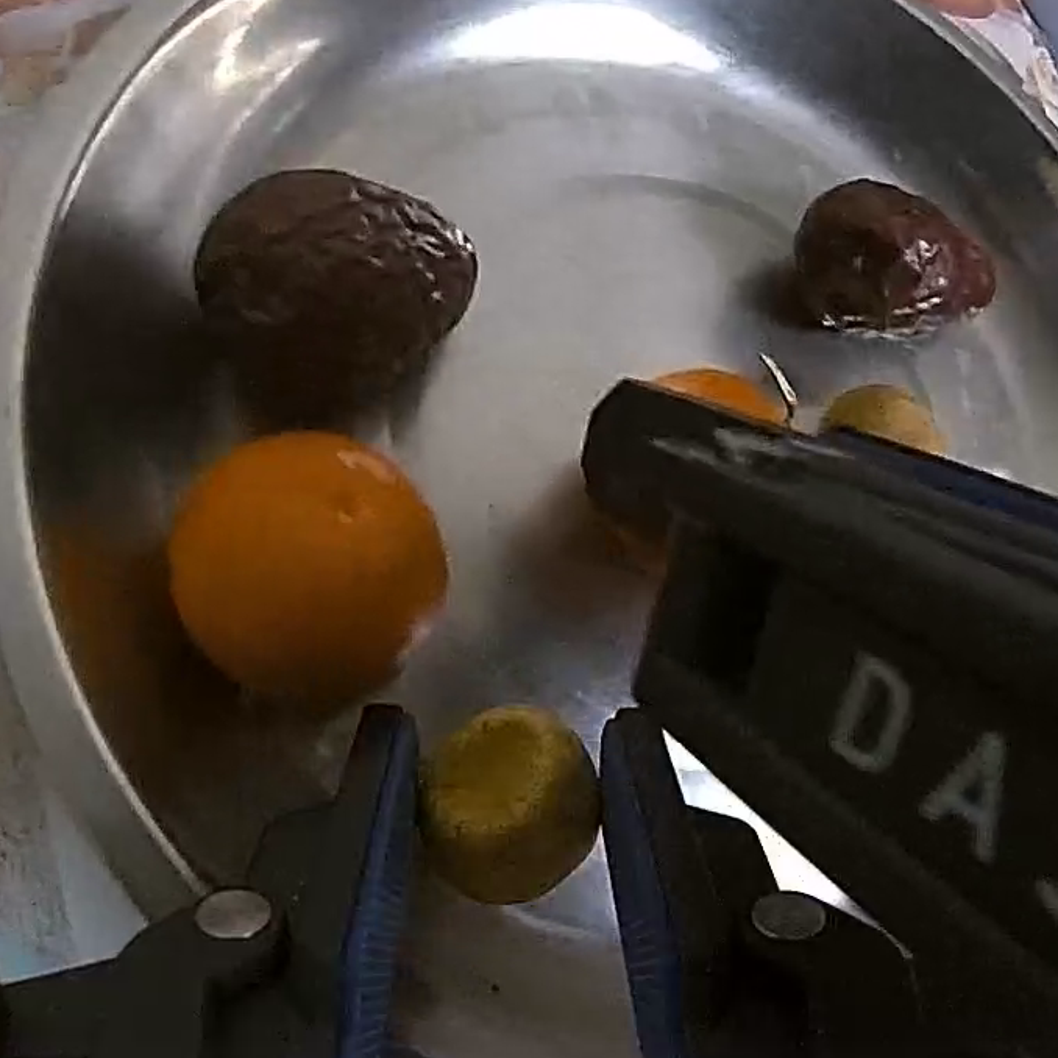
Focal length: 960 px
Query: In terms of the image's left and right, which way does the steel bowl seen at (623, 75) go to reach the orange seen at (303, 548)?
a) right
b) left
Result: b
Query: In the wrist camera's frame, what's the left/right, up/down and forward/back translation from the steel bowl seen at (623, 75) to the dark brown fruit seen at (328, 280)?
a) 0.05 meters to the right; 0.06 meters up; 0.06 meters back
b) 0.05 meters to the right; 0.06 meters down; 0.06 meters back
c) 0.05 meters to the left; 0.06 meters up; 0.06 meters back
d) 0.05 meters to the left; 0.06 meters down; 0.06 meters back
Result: d
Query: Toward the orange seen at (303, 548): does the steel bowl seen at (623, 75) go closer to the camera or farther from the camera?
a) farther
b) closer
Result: b
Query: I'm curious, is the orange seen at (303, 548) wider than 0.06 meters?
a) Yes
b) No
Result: b
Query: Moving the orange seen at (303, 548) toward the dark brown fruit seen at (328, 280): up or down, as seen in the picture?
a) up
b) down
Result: a
